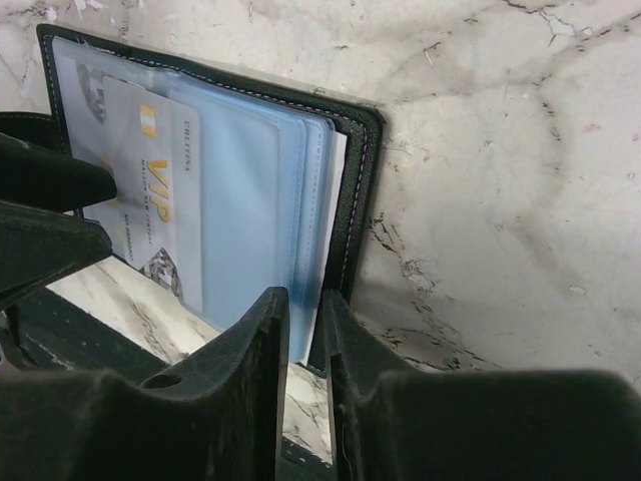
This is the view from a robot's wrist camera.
closest to claw, the card holder @ (x=274, y=124) or the white VIP credit card: card holder
